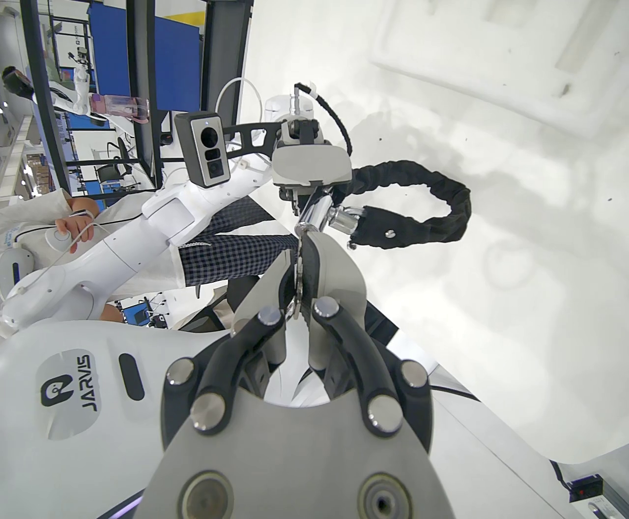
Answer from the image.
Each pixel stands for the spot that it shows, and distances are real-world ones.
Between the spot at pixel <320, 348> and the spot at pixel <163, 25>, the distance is 2368 millimeters.
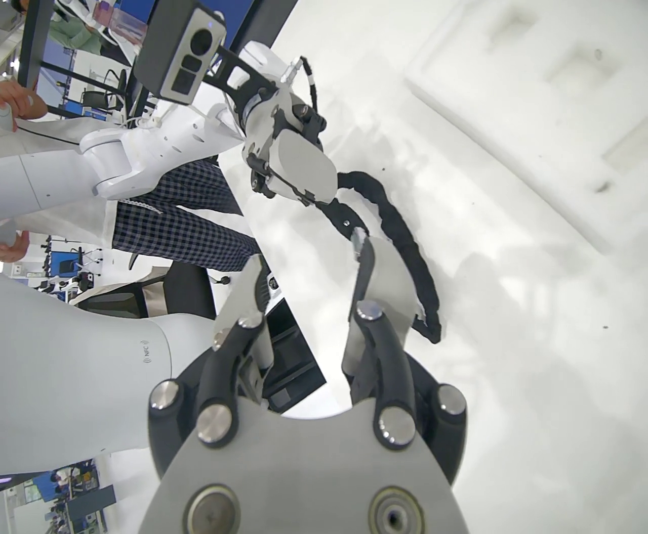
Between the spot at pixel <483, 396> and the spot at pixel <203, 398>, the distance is 328 millimeters.
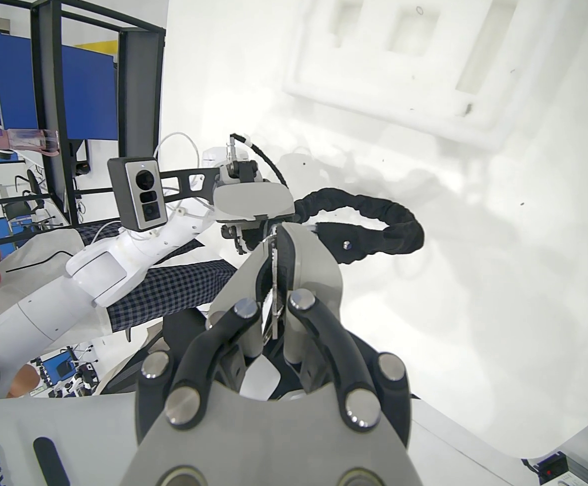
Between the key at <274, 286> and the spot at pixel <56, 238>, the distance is 926 millimeters.
